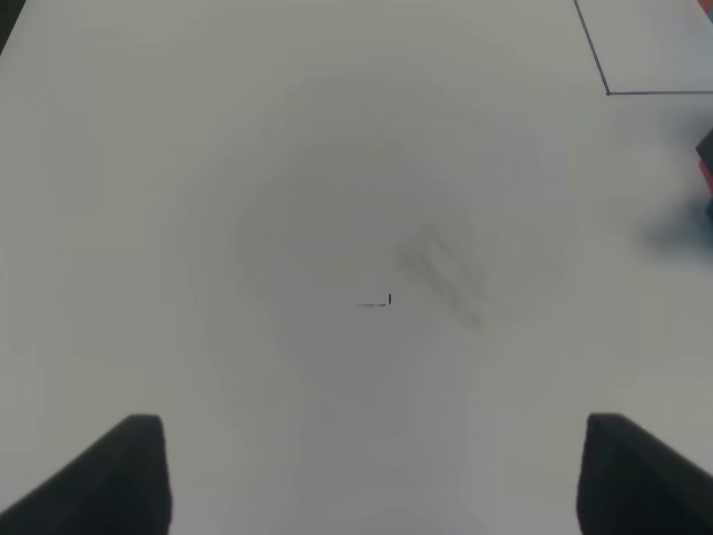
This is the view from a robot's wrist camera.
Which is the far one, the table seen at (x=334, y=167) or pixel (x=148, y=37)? pixel (x=148, y=37)
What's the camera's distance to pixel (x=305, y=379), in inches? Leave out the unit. 14.3
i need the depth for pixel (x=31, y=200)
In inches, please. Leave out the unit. 17.1
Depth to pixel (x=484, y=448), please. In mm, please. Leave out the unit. 340
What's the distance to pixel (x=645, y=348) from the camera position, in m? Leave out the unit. 0.370
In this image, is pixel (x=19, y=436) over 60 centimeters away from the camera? nope
